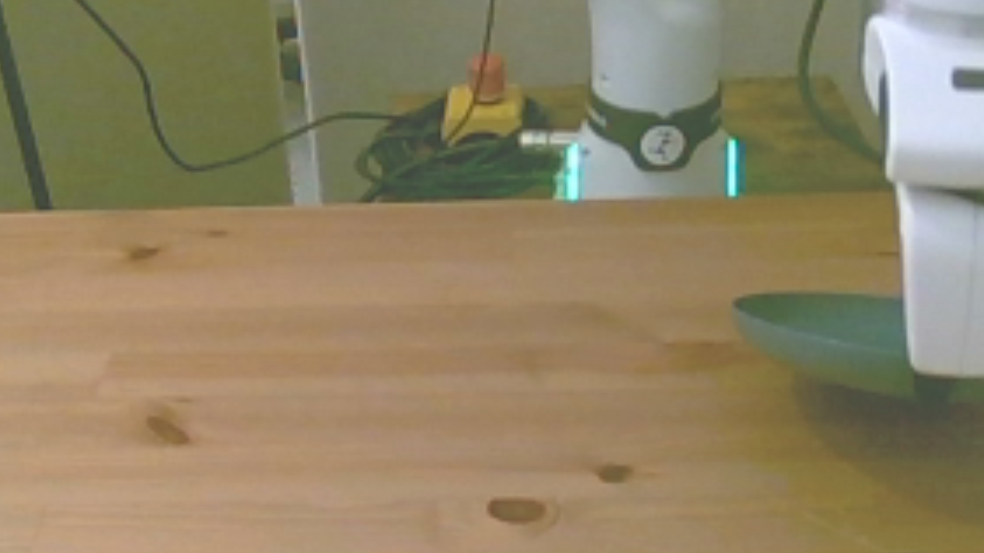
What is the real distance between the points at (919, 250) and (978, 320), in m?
0.035
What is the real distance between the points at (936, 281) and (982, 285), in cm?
1.5
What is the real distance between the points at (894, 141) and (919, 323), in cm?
7.0
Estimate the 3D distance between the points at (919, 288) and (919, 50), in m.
0.086
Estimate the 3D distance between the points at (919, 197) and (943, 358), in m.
0.064
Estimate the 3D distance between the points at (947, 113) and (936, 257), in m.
0.050
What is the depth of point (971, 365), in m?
0.507
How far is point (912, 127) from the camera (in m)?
0.478
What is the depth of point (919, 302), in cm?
49.7
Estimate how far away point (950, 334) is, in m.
0.501
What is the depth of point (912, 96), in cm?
48.4
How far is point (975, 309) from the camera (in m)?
0.492
